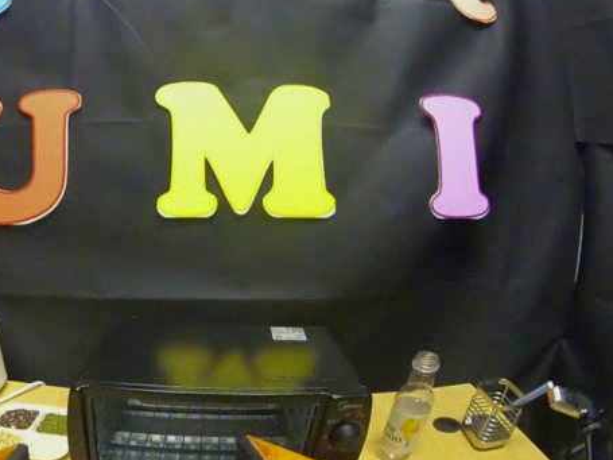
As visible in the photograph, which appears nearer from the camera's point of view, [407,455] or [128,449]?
[128,449]

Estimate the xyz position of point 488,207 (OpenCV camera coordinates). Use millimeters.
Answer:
(412, -63, 894)

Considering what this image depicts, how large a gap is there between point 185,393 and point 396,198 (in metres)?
0.597

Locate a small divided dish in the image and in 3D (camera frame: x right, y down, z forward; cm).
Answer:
(23,428), at (-38.2, 32.9, 45.5)

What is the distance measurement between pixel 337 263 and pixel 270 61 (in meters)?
0.448

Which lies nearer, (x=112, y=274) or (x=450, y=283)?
(x=112, y=274)

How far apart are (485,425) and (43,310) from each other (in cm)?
80.4

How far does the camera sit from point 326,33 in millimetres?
804

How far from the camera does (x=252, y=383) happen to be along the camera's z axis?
0.420 meters

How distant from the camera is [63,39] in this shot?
658mm

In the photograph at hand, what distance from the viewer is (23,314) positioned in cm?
65.1

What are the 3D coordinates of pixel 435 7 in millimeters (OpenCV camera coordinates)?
(355, -560, 841)

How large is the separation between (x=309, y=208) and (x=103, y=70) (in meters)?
0.481

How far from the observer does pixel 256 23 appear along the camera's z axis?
0.763m

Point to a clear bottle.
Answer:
(406,408)

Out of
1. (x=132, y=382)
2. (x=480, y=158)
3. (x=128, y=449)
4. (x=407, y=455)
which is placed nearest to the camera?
(x=132, y=382)

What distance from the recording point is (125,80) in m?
0.702

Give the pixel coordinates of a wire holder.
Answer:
(493, 416)

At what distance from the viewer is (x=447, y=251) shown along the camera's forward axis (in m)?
0.876

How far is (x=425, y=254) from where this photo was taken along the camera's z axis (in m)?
0.860

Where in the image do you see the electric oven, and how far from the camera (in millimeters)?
(217,418), 548 millimeters
